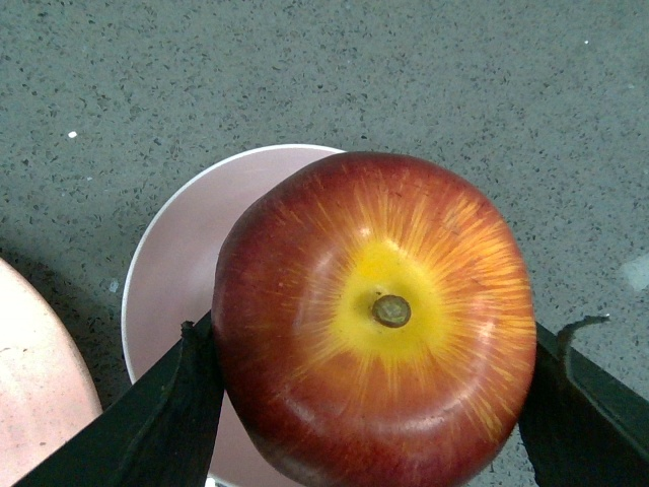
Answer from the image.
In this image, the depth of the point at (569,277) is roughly 215mm.
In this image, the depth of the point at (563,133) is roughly 244mm.
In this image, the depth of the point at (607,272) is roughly 221mm.
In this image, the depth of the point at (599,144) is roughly 248mm.
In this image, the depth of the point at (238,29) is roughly 219mm.
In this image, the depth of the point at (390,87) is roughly 229mm.
